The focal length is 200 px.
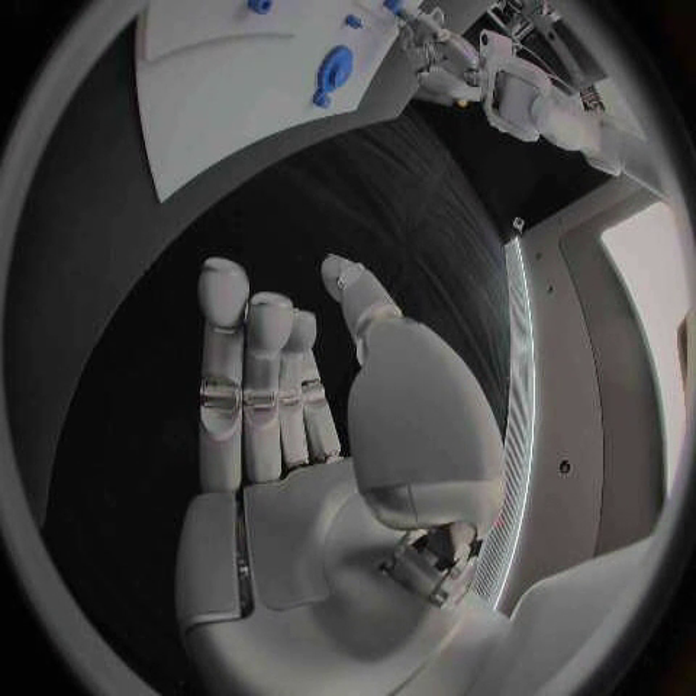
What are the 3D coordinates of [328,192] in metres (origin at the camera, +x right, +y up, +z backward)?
(-0.064, 0.587, -0.814)

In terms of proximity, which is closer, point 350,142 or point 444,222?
point 350,142

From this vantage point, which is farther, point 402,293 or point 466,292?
point 466,292

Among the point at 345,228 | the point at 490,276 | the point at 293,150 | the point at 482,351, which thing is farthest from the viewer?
the point at 490,276

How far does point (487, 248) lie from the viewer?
1.681 metres

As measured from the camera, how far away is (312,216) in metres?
0.748

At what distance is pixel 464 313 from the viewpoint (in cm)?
115.4

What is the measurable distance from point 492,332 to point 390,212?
113.1 centimetres

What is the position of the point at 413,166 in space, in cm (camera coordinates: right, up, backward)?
(58.3, 118.0, -127.0)

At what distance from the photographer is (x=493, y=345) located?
1294 millimetres

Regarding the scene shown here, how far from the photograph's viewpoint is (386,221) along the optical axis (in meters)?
0.957

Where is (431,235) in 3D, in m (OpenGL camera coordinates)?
(0.591, 0.594, -1.140)

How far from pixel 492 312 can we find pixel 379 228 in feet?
4.053

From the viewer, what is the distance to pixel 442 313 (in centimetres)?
103.0

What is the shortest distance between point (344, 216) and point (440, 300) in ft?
2.142

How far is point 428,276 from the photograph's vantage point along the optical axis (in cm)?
103.1

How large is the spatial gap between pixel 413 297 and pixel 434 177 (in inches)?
48.15

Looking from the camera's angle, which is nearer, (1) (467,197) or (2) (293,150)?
(2) (293,150)

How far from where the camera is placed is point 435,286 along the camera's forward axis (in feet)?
3.435

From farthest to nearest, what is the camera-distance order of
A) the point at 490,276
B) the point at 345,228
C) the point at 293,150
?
the point at 490,276 → the point at 345,228 → the point at 293,150

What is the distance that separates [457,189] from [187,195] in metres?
2.389

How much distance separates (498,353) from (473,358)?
1.573ft

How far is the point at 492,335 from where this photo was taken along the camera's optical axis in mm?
1311
